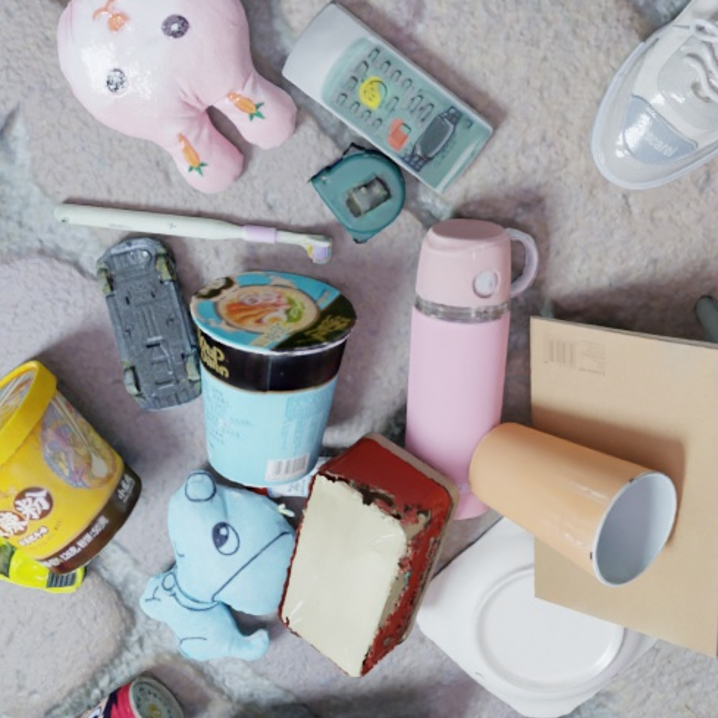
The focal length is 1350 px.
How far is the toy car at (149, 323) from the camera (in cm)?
93.3
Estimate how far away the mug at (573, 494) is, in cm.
88.0
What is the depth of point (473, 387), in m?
0.886
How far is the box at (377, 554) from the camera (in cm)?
94.0
